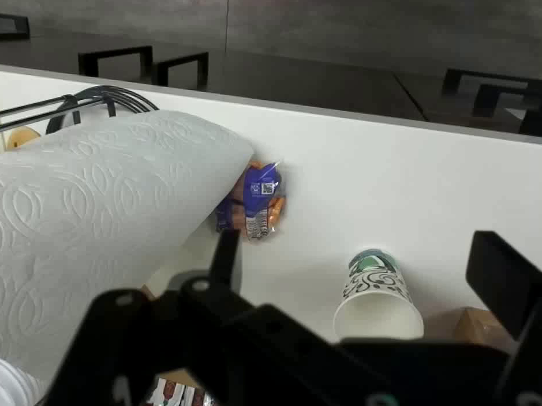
The paper towel located at column 62, row 222 and the white counter located at column 449, row 187 are 383 millimetres apart.
The snack bag located at column 260, row 199 and the spot at pixel column 513, row 56 are 1214 millimetres apart.
The paper cup located at column 374, row 285 and the spot at pixel column 91, row 83 are 382 millimetres apart.
The spot at pixel column 43, row 139 and the spot at pixel column 25, row 193 are 87 millimetres apart.
